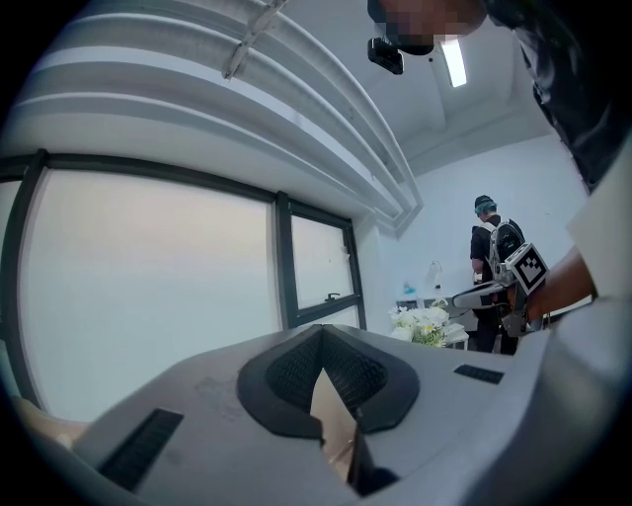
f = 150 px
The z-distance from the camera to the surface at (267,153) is 0.661 m.
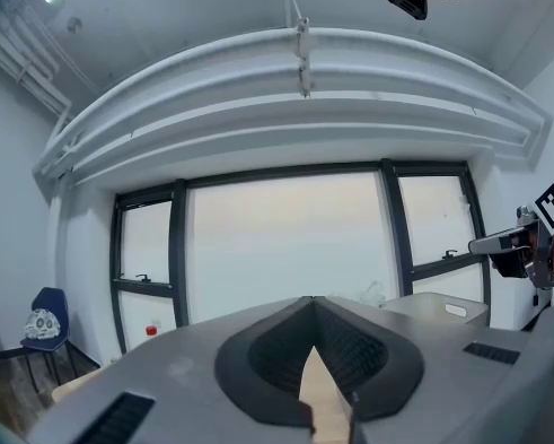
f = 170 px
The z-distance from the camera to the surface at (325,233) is 1.143 m.
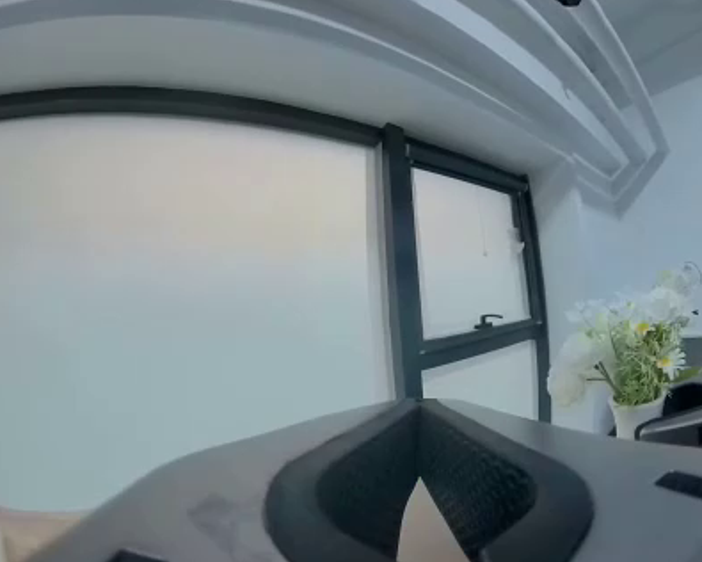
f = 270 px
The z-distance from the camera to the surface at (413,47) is 0.718 m.
